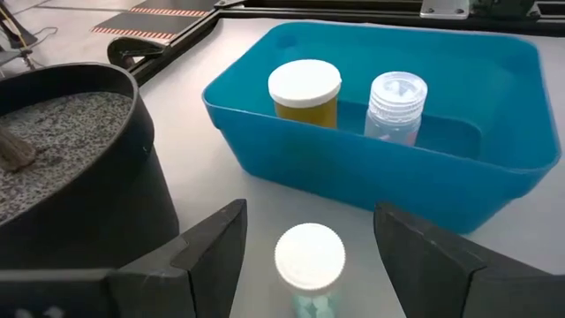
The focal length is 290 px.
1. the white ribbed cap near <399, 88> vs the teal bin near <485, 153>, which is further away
teal bin
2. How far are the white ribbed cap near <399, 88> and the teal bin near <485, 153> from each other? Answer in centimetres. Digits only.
8.8
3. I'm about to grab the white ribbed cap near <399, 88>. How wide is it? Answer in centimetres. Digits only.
3.0
